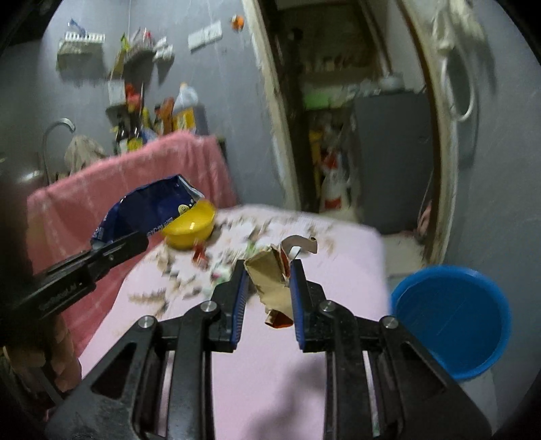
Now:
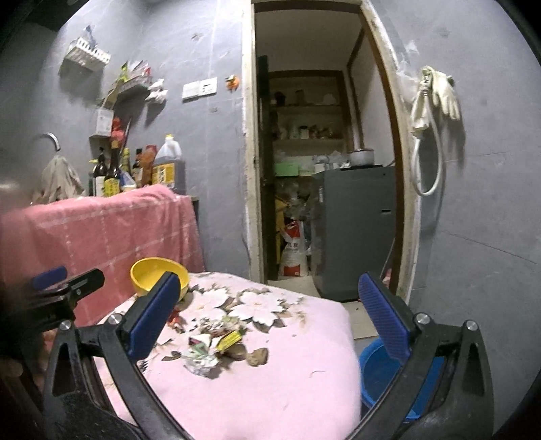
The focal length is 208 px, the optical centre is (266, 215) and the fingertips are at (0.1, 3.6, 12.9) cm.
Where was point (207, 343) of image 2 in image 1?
[228, 275]
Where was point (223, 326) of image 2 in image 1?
[246, 255]
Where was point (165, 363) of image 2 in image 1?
[185, 303]
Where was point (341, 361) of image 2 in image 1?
[367, 289]
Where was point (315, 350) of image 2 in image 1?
[342, 279]
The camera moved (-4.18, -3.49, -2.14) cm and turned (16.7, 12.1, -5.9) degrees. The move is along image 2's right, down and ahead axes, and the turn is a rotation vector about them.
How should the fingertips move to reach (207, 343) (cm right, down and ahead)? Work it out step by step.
Match in image 1: (228, 275)
Lens distortion: too large to triangulate
Estimated depth ~ 28.0 cm
Right of the camera ~ -9.4 cm
Down from the camera ~ 20.6 cm
Offset = (right, down, depth) - fingertips = (-9.4, 20.6, 28.0) - (0.1, 3.6, 12.9) = (-9.5, 17.0, 15.1) cm
Would the fingertips close on that exact spot? no
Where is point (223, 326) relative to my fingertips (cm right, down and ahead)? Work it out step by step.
Match in image 1: (246, 255)
Lens distortion: too large to triangulate
Estimated depth ~ 32.3 cm
Right of the camera ~ -7.6 cm
Down from the camera ~ 19.5 cm
Offset = (right, down, depth) - fingertips = (-7.6, 19.5, 32.3) - (0.1, 3.6, 12.9) = (-7.7, 15.9, 19.4) cm
Would the fingertips close on that exact spot? no
